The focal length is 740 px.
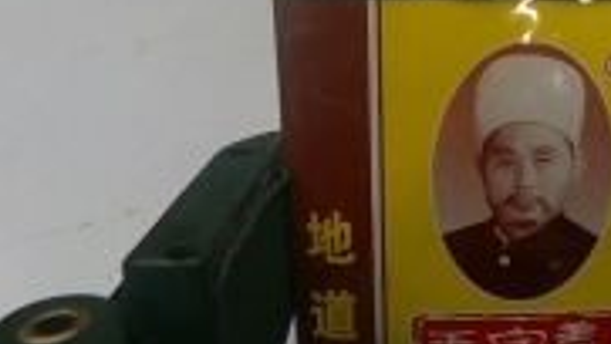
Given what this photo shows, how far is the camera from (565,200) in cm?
8.0

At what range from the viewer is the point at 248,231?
0.08m

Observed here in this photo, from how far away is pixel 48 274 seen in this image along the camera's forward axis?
0.23 m

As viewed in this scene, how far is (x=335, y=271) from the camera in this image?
87 mm

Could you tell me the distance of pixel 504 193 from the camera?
0.08m

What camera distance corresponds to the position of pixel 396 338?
0.09 metres

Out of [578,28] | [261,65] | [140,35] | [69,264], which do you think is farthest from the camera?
[140,35]

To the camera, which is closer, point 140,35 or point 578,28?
point 578,28

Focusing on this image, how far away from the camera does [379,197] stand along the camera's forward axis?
0.273 ft

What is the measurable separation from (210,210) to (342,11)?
0.081ft

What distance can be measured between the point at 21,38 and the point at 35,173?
0.212ft

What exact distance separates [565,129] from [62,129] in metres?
0.22

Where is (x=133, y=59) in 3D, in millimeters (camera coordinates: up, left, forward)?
(41, 60, 275)

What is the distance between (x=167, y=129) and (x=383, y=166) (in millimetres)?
180

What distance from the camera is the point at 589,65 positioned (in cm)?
7.5

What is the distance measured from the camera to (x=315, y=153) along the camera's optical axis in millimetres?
83

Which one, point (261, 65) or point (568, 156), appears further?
point (261, 65)

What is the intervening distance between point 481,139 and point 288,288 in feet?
0.09

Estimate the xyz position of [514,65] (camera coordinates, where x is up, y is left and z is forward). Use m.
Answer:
(0.011, -0.022, 0.076)

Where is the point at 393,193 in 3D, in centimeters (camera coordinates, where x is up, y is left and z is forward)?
(-0.2, -1.0, 8.3)

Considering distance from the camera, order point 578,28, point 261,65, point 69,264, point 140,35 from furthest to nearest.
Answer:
point 140,35
point 261,65
point 69,264
point 578,28

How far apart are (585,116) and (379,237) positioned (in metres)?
0.03

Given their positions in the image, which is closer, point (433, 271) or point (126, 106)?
point (433, 271)
